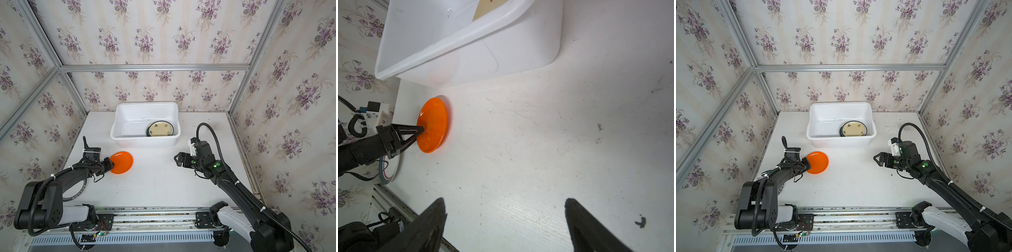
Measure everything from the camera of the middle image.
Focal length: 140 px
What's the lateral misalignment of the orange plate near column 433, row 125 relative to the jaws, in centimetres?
Left: 21.4 centimetres.
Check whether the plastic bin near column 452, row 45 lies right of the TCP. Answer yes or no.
No.
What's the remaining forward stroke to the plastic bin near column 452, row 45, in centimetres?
13.4 centimetres.
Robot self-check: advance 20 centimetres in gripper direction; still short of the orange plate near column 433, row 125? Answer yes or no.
Yes.
